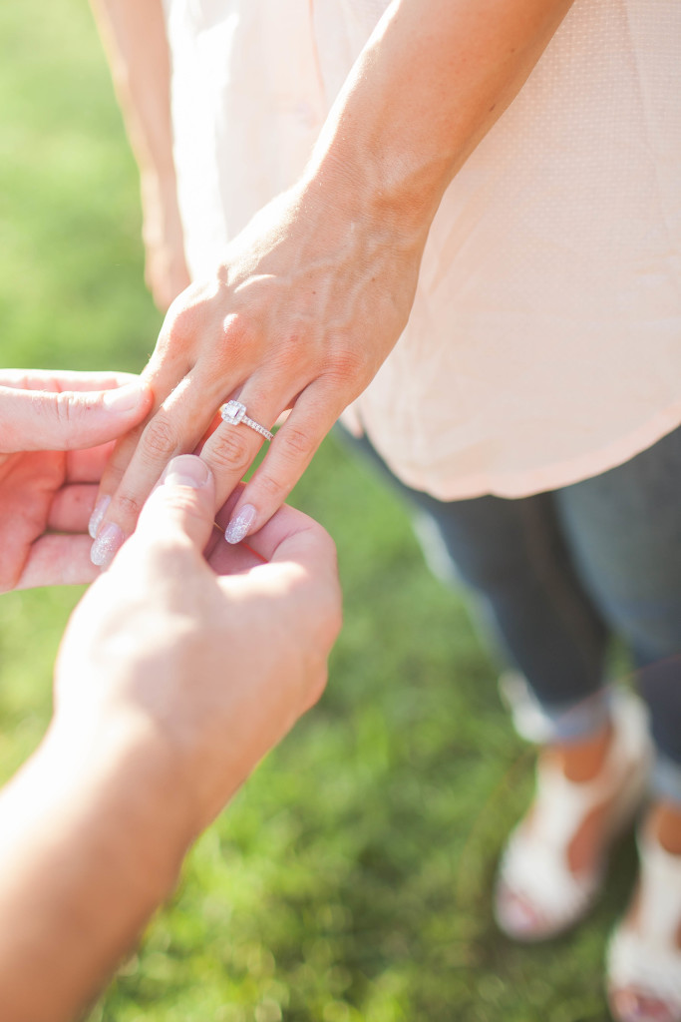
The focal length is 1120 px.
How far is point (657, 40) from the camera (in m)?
0.500
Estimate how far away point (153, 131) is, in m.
0.713
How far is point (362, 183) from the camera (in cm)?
51.5
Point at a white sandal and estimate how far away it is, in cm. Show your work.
Pixel: (555, 826)
Opposite edges: (510, 935), (643, 707)
Apparent size = √((643 - 510)² + (935 - 707)²) = 264 px
Physical size ≈ 20.0 cm
Distance from the camera = focal length · physical size / apparent size = 1120 · 20.0 / 264 = 84.8 cm
